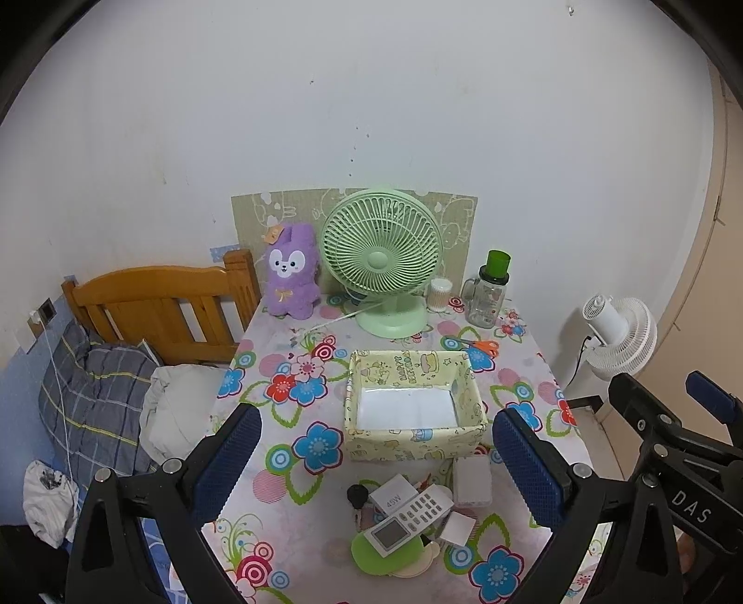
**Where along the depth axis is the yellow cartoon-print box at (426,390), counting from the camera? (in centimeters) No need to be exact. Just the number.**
51

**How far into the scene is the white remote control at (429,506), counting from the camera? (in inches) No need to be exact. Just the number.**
13

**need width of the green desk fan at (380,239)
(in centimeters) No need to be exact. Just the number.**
21

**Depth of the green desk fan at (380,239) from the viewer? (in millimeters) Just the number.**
446

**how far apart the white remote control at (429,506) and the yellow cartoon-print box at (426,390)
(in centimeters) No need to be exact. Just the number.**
23

